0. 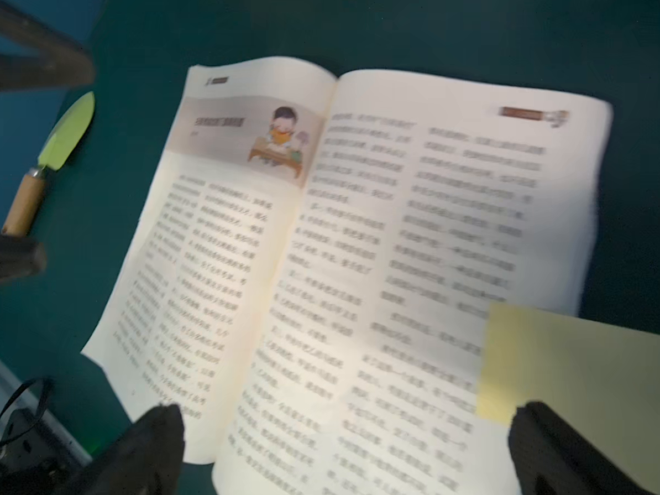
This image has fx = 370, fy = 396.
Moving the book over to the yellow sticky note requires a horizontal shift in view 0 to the right.
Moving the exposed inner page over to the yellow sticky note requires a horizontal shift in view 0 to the right.
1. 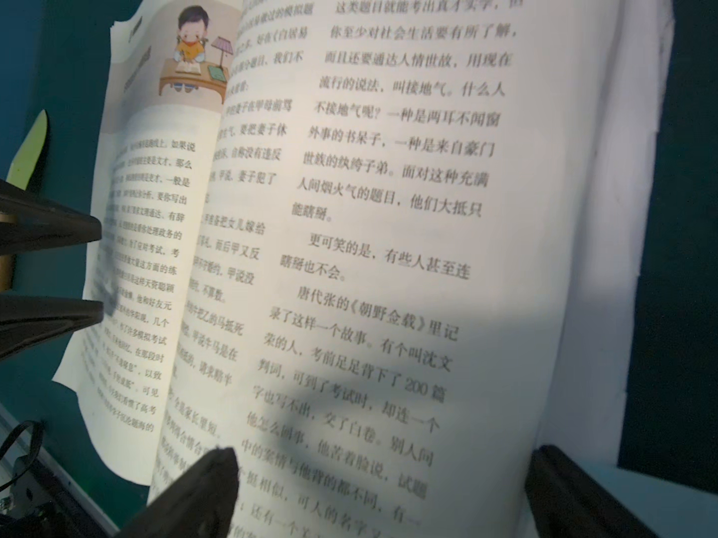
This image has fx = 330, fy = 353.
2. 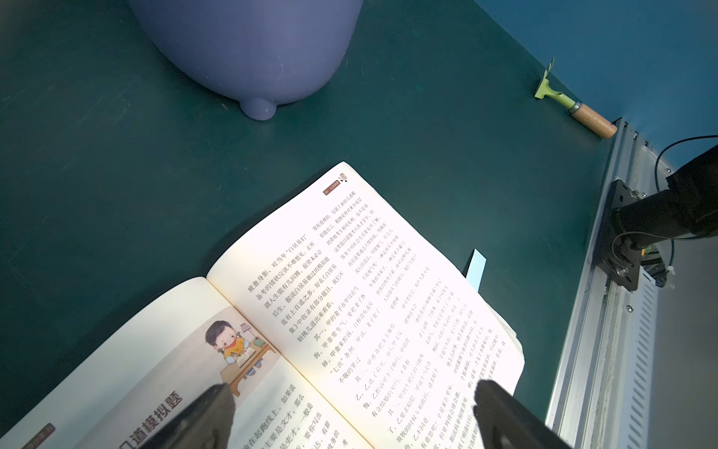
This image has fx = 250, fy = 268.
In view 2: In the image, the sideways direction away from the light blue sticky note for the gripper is left.
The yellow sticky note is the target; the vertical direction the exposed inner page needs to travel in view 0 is up.
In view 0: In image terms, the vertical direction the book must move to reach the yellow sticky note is down.
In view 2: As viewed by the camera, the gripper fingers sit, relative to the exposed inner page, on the left.
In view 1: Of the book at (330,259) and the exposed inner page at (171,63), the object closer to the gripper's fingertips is the book.
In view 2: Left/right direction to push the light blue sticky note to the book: left.
